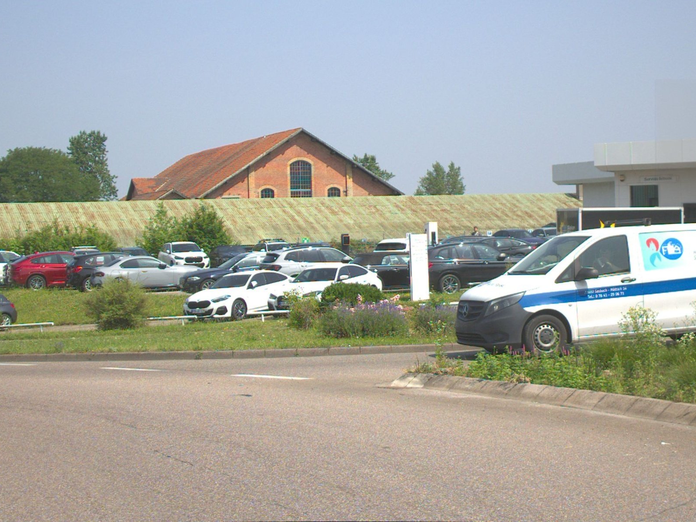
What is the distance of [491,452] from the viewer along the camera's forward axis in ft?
37.5

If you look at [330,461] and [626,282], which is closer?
[330,461]

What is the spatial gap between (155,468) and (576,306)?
11706 mm

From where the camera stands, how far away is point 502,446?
1175 cm

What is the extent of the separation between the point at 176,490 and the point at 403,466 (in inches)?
70.7

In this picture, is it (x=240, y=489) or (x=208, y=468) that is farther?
(x=208, y=468)

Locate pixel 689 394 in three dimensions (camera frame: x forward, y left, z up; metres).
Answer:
(14.10, -3.23, -1.26)

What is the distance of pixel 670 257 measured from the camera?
21.8m

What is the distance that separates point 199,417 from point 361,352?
996 cm

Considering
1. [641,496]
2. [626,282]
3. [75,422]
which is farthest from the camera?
[626,282]

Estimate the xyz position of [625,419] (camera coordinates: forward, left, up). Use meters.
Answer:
(13.66, -2.54, -1.45)

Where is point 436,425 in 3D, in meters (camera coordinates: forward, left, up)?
(13.23, -0.79, -1.45)

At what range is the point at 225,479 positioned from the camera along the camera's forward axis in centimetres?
1008

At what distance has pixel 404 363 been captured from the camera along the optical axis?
20.9 meters

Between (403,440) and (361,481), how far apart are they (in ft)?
6.97

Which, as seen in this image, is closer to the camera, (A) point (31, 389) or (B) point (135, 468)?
(B) point (135, 468)

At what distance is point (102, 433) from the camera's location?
12901 mm

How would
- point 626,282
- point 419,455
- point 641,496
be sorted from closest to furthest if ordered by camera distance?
1. point 641,496
2. point 419,455
3. point 626,282

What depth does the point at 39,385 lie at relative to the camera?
18140 mm

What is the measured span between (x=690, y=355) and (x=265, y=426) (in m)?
6.01

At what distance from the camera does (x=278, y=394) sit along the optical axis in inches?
645

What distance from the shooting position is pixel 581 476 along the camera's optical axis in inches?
400

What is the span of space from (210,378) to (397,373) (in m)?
2.40
